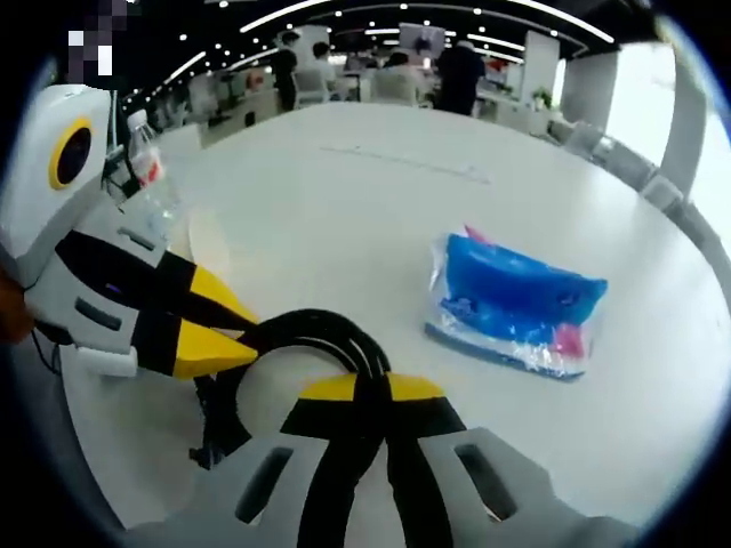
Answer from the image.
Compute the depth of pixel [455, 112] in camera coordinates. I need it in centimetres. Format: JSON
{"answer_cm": 199.5}
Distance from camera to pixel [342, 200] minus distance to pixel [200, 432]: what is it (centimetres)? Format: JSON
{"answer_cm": 16.8}
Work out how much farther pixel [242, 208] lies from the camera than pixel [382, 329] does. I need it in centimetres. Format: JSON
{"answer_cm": 11.0}
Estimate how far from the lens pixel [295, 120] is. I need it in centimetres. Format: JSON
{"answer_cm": 63.6}
